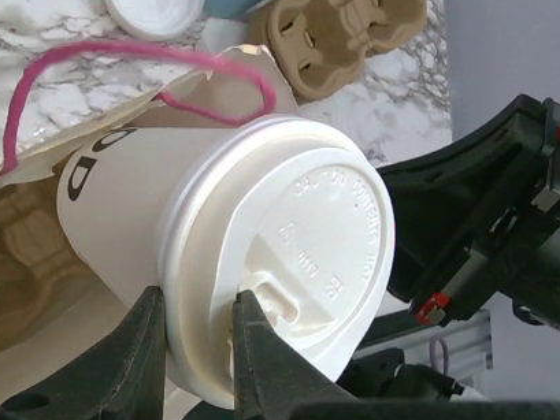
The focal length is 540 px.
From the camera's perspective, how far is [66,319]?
390mm

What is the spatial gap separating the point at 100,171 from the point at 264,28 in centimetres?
35.8

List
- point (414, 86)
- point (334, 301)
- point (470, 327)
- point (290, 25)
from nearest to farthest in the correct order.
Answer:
point (334, 301) → point (290, 25) → point (414, 86) → point (470, 327)

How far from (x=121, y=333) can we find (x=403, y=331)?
67.8 cm

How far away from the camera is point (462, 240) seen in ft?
0.809

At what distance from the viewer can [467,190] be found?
0.791ft

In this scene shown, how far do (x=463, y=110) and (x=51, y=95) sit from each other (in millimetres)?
616

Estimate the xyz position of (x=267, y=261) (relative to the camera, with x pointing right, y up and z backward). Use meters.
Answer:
(-0.004, -0.014, -0.148)

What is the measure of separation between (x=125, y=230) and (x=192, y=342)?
7.0 centimetres

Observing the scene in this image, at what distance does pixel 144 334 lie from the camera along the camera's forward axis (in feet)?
0.339

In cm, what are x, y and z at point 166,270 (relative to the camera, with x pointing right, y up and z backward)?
(-2.8, -1.5, -12.8)

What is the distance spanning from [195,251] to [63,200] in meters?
0.114

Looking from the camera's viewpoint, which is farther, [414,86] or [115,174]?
[414,86]

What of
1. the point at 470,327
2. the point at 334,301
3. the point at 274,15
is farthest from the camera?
the point at 470,327

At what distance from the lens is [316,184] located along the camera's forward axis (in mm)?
151

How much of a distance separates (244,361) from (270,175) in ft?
0.186

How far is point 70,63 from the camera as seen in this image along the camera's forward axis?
460 millimetres

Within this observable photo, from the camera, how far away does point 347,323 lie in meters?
0.178

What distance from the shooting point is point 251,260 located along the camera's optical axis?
0.143 m

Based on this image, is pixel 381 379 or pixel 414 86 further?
pixel 414 86

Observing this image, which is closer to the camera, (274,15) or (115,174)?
(115,174)

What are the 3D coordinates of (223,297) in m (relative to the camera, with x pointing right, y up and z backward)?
(-0.014, -0.021, -0.129)

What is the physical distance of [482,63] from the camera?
32.15 inches
